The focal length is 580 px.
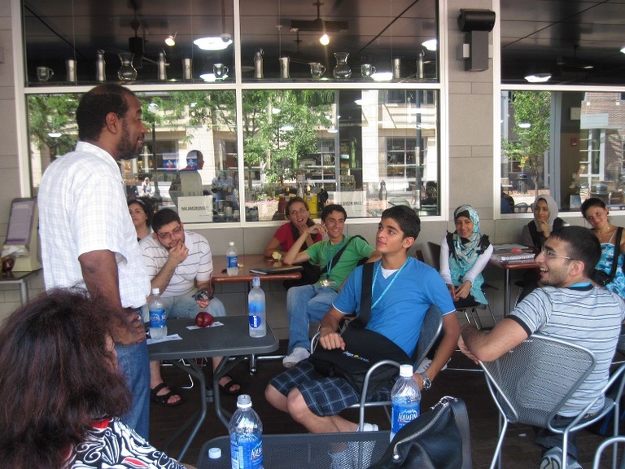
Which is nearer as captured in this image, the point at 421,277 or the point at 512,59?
the point at 421,277

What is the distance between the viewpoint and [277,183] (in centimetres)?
579

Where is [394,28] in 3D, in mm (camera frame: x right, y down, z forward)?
(834, -2095, 5914)

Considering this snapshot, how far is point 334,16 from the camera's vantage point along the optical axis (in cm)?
605

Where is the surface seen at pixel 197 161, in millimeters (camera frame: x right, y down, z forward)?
(-1129, -714, 5688)

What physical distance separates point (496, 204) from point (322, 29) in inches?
98.8

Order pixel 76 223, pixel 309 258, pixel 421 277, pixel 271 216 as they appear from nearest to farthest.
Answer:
pixel 76 223 → pixel 421 277 → pixel 309 258 → pixel 271 216

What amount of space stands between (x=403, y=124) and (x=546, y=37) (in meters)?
2.40

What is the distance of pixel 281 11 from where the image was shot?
582 centimetres

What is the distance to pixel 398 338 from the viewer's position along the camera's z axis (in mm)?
2762

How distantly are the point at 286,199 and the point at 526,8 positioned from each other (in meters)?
3.28

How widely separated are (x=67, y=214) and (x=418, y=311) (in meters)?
1.63

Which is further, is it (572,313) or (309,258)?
(309,258)

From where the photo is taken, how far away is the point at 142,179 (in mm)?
5672

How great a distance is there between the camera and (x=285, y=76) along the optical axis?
18.6 ft

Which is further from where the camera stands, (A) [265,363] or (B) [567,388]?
(A) [265,363]

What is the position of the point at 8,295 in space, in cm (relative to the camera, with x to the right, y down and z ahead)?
(-273, 55, 521)

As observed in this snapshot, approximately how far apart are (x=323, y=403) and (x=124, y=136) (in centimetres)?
139

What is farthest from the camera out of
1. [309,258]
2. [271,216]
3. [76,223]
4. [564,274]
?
[271,216]

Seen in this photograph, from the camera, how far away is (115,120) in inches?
86.8

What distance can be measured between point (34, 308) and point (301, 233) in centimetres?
410

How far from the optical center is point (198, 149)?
5.70 metres

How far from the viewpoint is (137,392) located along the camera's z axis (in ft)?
7.22
